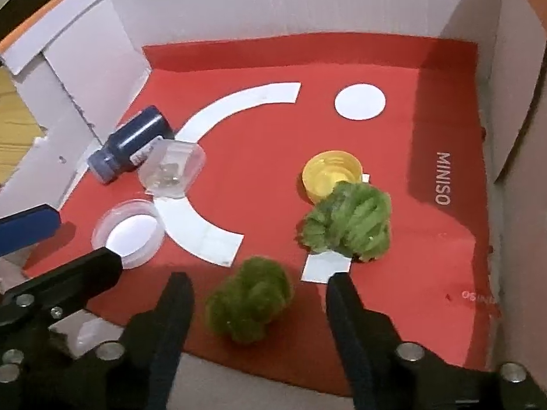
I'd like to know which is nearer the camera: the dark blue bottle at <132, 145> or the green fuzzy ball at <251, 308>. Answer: green fuzzy ball
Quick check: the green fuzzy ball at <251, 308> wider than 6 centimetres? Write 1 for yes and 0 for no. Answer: 0
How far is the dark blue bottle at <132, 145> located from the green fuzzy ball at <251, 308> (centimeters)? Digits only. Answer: 13.5
